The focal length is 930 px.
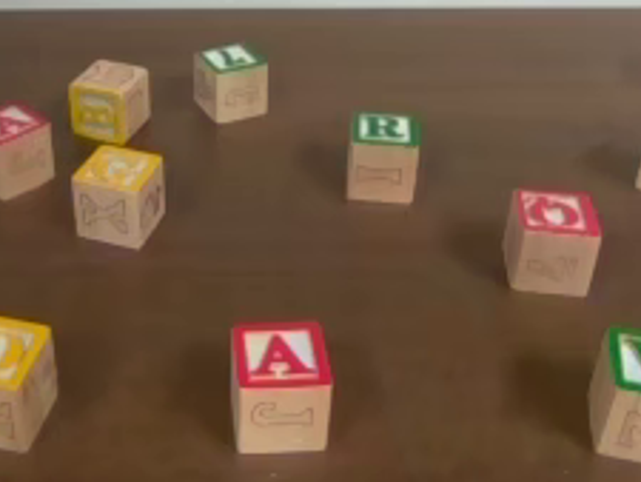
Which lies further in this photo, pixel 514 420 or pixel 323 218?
pixel 323 218

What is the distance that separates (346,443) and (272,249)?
0.352 feet

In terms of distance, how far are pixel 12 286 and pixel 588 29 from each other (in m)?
0.41

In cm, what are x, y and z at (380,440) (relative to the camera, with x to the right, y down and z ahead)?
(1.8, 6.6, 32.4)

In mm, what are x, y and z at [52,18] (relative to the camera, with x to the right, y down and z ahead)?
(-176, -145, 580)

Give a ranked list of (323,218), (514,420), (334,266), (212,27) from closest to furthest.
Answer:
(514,420), (334,266), (323,218), (212,27)

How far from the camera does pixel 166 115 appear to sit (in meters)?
0.49

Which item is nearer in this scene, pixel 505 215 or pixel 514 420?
pixel 514 420

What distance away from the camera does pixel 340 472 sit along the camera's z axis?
0.31 m

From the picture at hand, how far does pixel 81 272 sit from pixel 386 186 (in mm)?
144

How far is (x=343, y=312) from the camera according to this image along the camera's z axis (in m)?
0.37

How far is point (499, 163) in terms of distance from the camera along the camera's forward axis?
0.47 meters

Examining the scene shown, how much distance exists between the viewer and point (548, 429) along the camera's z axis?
336mm

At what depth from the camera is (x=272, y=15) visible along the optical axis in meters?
0.60

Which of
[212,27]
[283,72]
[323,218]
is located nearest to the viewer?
[323,218]

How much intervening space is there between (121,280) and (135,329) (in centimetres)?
3.1

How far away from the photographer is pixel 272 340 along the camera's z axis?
0.32m

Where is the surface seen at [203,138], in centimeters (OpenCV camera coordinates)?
(-6.1, -5.3, 47.4)

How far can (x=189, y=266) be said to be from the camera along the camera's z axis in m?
0.39

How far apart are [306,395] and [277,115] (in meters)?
0.23

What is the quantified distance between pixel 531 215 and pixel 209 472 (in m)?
0.17

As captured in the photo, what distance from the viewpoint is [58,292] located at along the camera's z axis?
0.37 meters

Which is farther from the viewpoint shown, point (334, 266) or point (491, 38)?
point (491, 38)
